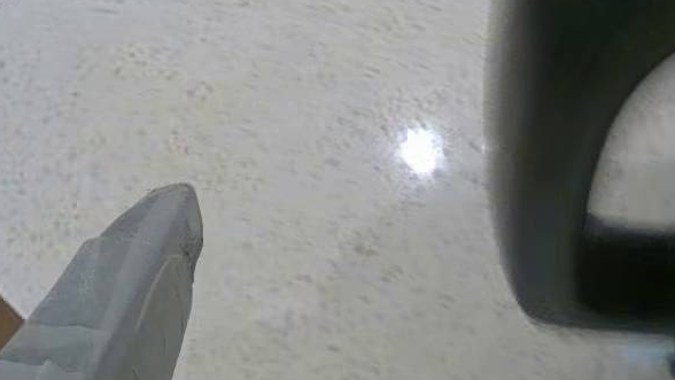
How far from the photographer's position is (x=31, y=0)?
43.6 cm

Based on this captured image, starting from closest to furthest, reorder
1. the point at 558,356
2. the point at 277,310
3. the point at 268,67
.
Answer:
the point at 558,356, the point at 277,310, the point at 268,67

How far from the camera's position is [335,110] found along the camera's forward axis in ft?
1.132

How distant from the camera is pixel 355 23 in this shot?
1.199 feet

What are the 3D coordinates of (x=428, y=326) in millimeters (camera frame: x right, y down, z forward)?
(37, 53, 286)

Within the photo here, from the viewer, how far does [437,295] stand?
291mm

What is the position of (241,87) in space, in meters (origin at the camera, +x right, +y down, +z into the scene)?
(-0.044, -0.048, 0.367)

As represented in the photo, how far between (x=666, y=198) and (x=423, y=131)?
0.346 feet

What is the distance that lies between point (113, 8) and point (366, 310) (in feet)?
0.744

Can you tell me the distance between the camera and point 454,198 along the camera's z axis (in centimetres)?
30.9

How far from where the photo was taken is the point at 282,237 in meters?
0.322

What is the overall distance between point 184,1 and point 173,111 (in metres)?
0.068

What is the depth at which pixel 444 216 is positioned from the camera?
1.004ft

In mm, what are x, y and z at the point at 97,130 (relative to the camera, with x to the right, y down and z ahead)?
(-115, -28, 380)

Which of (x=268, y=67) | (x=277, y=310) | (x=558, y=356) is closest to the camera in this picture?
(x=558, y=356)

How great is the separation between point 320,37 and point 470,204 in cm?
11.8

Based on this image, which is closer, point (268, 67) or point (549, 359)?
point (549, 359)

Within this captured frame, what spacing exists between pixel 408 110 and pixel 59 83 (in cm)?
18.7

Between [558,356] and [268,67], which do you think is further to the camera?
[268,67]

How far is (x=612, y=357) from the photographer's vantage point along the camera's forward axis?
261mm

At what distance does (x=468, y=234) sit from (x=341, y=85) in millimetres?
98

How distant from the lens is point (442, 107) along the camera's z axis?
0.331 metres
